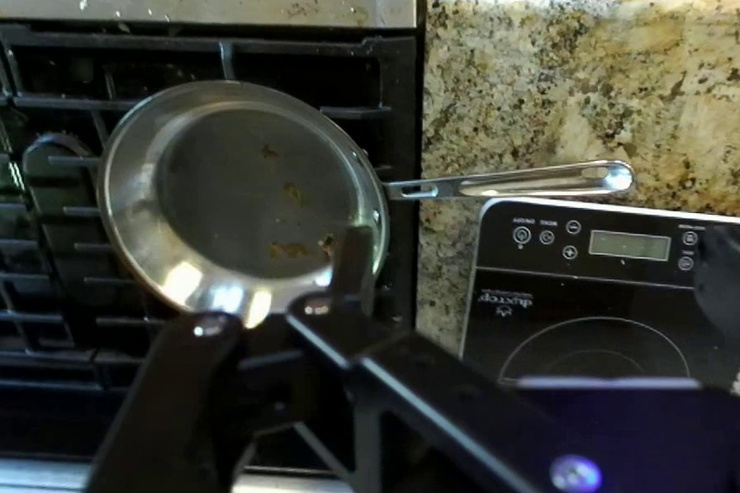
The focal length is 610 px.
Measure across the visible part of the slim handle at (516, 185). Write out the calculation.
Physical size: about 21.3 cm
Edge pixels: (387, 199), (634, 174)
Apparent size = sqrt((634 - 387)^2 + (199 - 174)^2) = 248 px
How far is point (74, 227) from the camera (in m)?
0.647
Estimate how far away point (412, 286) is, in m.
0.680
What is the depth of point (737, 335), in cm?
14.1
